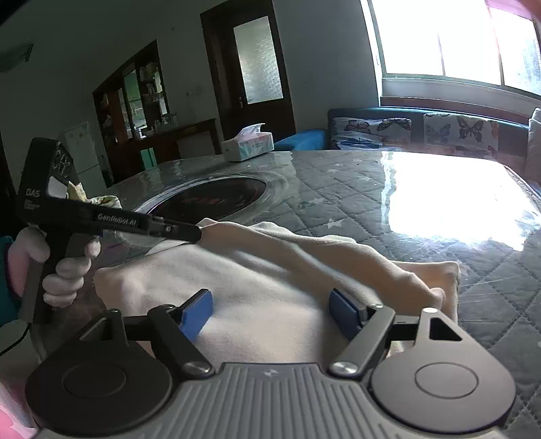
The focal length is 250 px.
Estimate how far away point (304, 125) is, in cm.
206.5
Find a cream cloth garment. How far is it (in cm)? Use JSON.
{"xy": [271, 279], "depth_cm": 16.5}
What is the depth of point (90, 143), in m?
3.35
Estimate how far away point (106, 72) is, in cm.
287.3
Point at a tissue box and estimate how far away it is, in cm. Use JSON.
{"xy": [241, 148], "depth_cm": 61.8}
